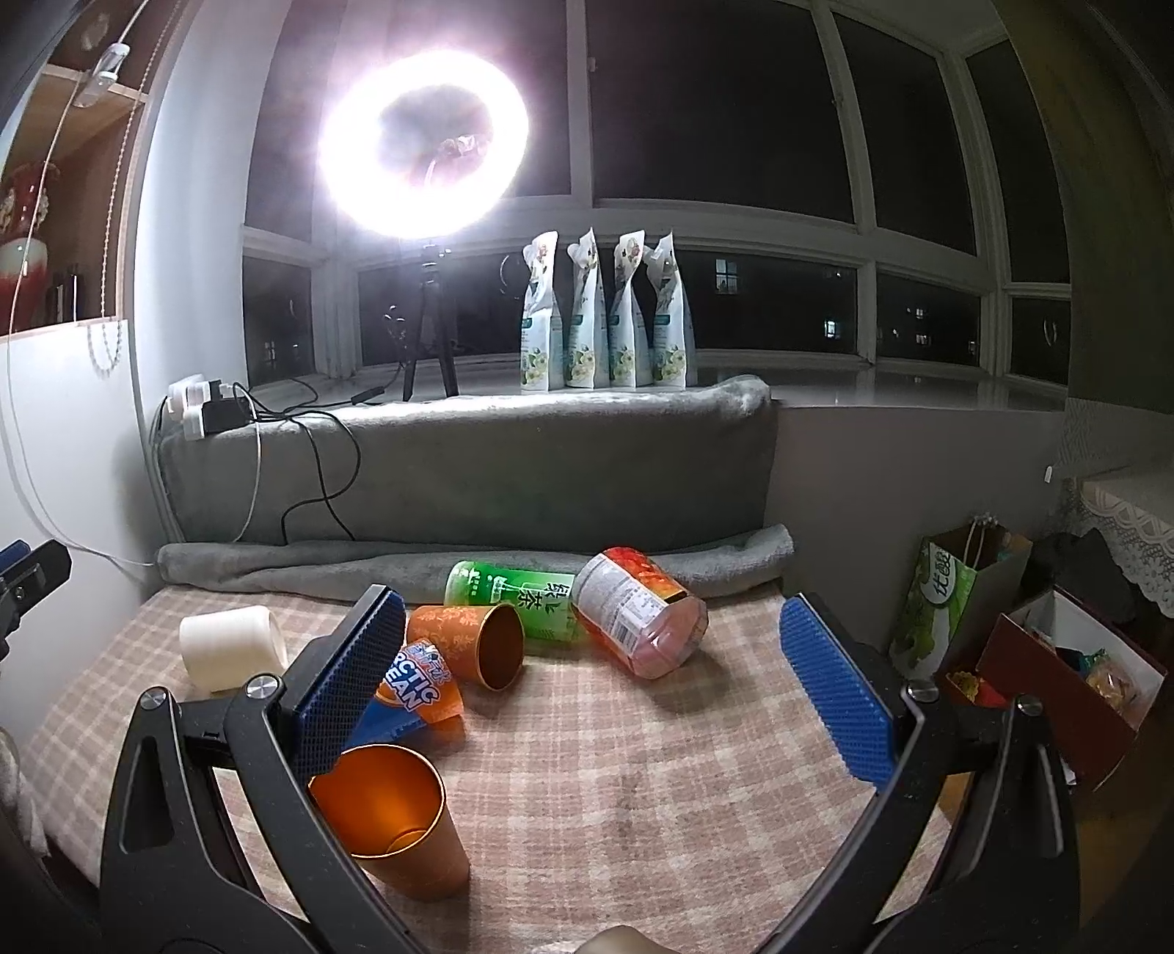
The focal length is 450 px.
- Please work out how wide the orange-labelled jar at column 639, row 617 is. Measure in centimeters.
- Approx. 7.7 centimetres.
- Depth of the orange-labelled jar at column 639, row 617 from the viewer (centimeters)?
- Approx. 31.9 centimetres.
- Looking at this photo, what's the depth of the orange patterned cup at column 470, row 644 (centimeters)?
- Approx. 30.9 centimetres.
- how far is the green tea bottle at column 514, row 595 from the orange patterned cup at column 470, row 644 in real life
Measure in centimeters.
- Approx. 7.8 centimetres.
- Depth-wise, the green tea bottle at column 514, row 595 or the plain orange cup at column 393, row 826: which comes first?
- The plain orange cup.
